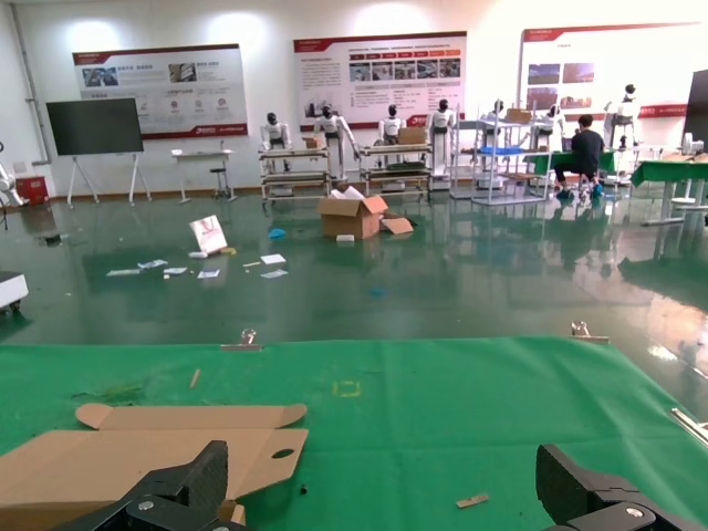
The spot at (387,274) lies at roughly three hundred sixty-eight centimetres from the camera.
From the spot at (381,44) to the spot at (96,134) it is four hundred forty-eight centimetres.
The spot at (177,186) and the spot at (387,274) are four hundred seventy-four centimetres apart.
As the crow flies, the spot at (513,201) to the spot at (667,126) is two hundred fifty-four centimetres.
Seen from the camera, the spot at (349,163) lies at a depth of six hundred ninety-seven centimetres.
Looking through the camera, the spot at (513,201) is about six hundred twenty-seven centimetres away.
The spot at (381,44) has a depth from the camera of six hundred thirty-nine centimetres.
